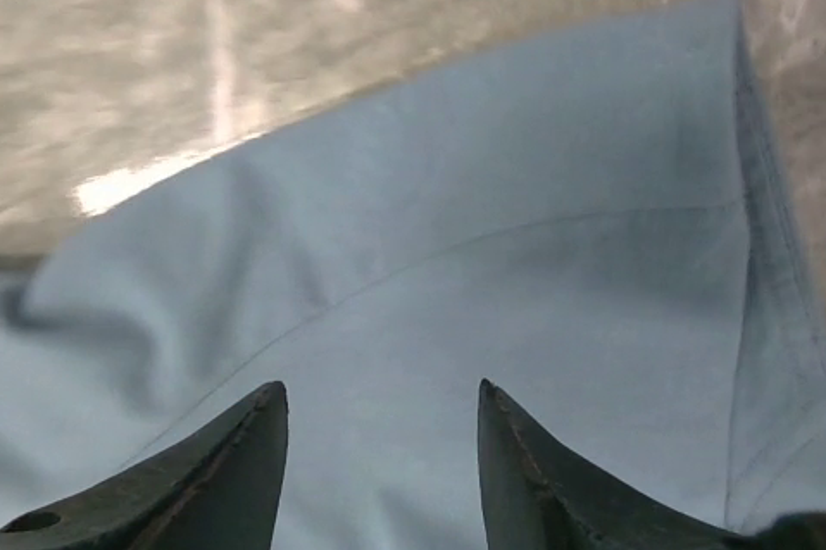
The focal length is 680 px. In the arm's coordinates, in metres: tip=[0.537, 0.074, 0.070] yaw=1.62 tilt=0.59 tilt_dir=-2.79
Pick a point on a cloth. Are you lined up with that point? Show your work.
Cloth: pixel (552, 216)
Spot straight below the gripper: (422, 326)
Gap right in the image ≈ 0.035 m
Gap up in the image ≈ 0.033 m
Image right, in the arm's axes = (cos(yaw), sin(yaw)) = (cos(1.62), sin(1.62)) = (-0.049, 0.999)
Image up, in the arm's axes = (-sin(yaw), cos(yaw)) = (-0.999, -0.049)
Move = gap right · image right + gap up · image up = 0.035 · (-0.049, 0.999) + 0.033 · (-0.999, -0.049) = (-0.035, 0.033) m
Goal = tip + move = (0.537, 0.074) + (-0.035, 0.033) = (0.502, 0.107) m
Length of the move = √((-0.035)² + 0.033²) = 0.048 m
Lined up (within 0.02 m)? 0.048 ≥ 0.02, so no
